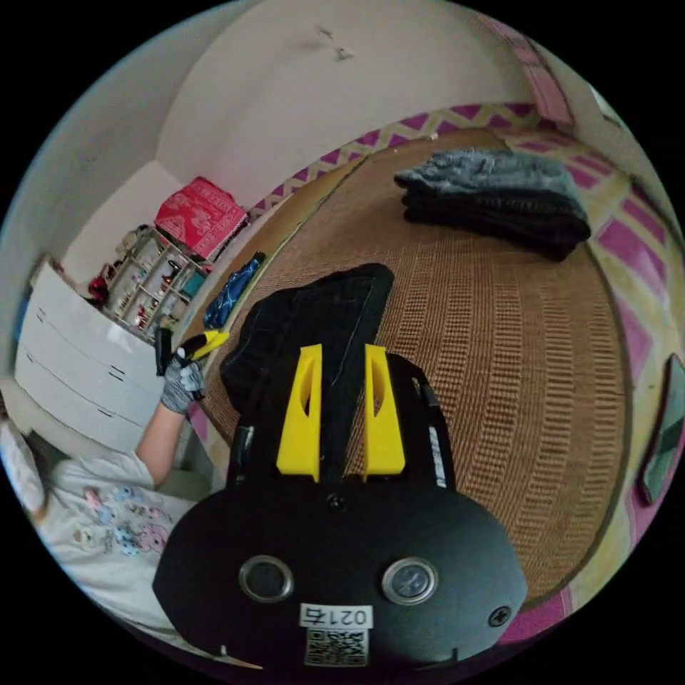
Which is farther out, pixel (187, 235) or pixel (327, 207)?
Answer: Pixel (187, 235) sits farther back.
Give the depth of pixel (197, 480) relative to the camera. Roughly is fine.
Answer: Roughly 174 cm.
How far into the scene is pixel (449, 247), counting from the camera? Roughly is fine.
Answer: Its depth is about 34 cm.
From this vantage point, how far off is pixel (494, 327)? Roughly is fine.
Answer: The camera is 23 cm from pixel (494, 327).
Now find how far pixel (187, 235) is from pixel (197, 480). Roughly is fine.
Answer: Roughly 326 cm in a straight line.
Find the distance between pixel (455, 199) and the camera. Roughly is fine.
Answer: Its depth is about 29 cm.
